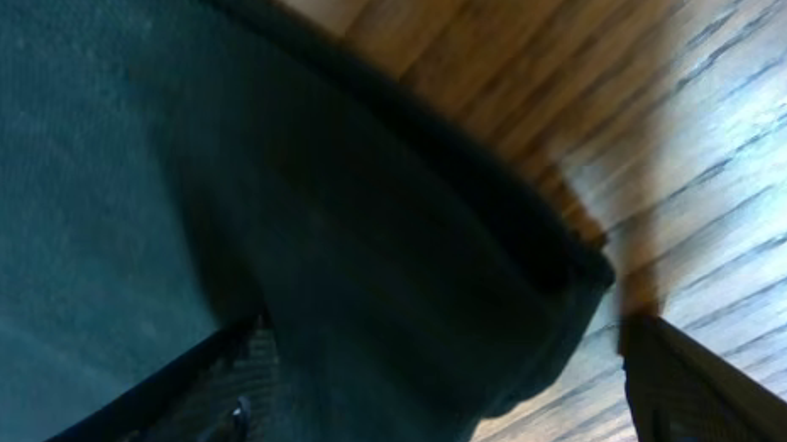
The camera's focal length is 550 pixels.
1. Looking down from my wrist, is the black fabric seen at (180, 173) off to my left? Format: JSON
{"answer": true}
